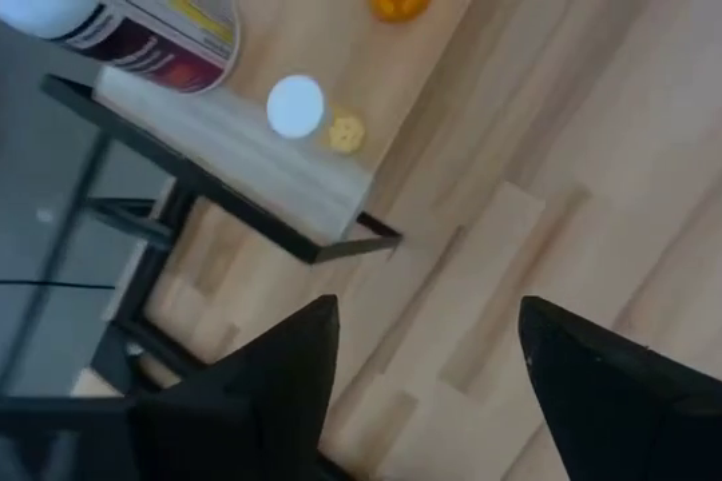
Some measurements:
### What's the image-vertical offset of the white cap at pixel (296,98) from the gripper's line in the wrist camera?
up by 5.1 cm

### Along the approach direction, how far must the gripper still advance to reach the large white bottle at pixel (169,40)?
12.8 cm

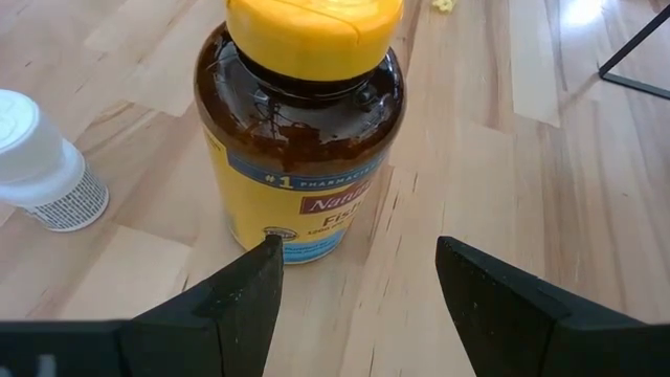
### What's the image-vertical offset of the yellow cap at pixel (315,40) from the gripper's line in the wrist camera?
up by 6.1 cm

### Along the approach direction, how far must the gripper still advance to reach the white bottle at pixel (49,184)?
4.1 cm

